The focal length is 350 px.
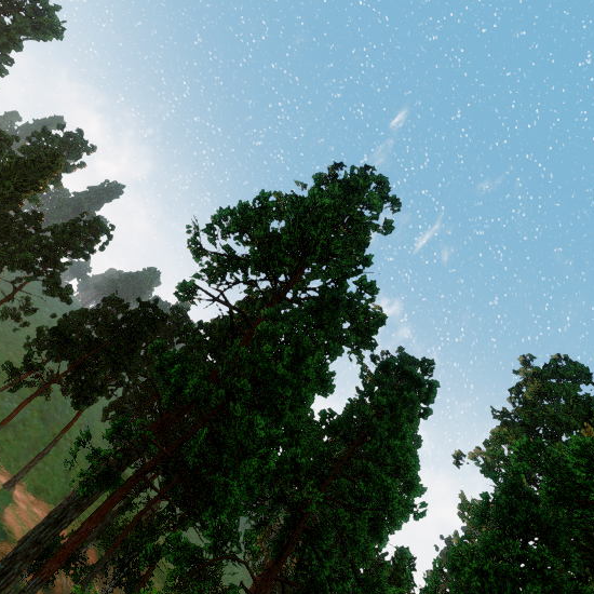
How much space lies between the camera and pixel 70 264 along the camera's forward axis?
5316 centimetres

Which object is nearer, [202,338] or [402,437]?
[402,437]

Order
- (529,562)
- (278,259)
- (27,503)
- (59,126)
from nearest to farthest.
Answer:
1. (529,562)
2. (278,259)
3. (27,503)
4. (59,126)

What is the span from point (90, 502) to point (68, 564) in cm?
1378

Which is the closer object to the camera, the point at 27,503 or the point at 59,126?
the point at 27,503

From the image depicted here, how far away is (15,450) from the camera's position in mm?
46428

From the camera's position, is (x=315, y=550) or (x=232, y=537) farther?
(x=315, y=550)

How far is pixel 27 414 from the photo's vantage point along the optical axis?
5384cm

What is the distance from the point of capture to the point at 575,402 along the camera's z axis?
1865 inches

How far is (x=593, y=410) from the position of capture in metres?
44.3

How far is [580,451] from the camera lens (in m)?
13.3

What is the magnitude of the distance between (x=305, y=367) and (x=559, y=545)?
13234mm

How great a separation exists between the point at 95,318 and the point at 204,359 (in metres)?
18.8

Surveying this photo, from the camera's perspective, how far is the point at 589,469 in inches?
510

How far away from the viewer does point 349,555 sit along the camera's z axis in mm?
18955

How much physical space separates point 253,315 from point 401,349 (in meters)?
21.0

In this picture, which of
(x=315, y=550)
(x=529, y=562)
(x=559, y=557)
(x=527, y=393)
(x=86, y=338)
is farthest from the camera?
(x=527, y=393)

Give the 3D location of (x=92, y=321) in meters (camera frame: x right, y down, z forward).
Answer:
(-29.96, 3.53, 48.76)

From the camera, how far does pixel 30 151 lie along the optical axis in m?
55.2

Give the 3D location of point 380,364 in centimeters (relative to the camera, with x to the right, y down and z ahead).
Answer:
(638, 521, 2726)

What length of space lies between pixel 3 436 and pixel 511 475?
221ft

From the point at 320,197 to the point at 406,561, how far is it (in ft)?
78.7

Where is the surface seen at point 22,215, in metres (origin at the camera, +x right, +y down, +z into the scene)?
(-42.07, -12.46, 50.22)
